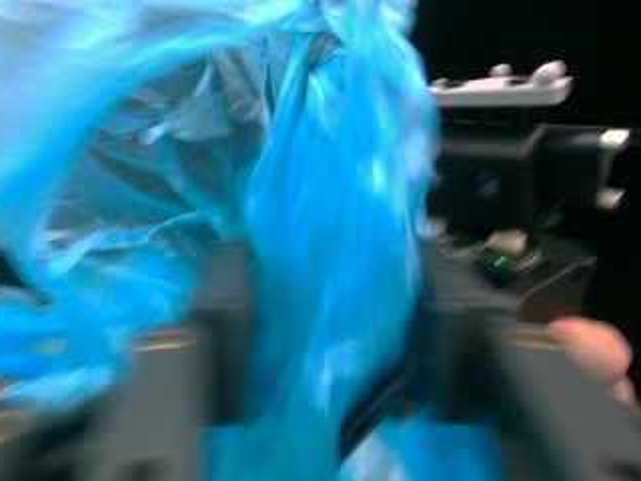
### Point <459, 399> vs point <493, 243>: is the first one nearer the camera?
[1] Yes
[2] No
[1]

### Could you estimate how far point <549, 191> is from the camera?
[1] 5.4 in
[2] 1.3 in
[3] 2.7 in
[4] 0.7 in
[1]

### What is the depth value of point <481, 187>?
[1] 5.5 in
[2] 7.9 in
[1]

### Can you measure point <441, 149> to point <459, 399>?
[1] 3.5 in
[2] 7.1 in
[1]

### At what distance from the camera does point <505, 155> appear?
[1] 3.1 in
[2] 5.1 in
[2]

### Point <481, 129> is less than 10 in from camera, true?
[1] No
[2] Yes
[2]

### What distance is there between point <481, 187> and point <549, 191>?
[1] 0.8 in
[2] 1.2 in
[1]

